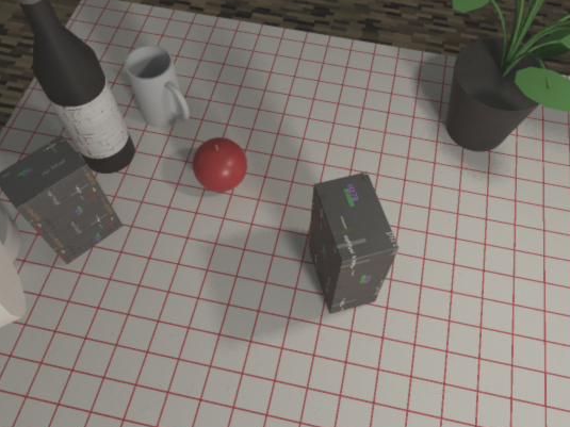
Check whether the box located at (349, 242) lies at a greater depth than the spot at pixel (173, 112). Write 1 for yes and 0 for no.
0
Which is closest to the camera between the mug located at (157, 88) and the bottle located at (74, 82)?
bottle
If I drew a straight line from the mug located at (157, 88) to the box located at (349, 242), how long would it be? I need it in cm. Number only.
38.8
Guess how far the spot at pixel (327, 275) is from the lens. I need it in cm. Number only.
63.5
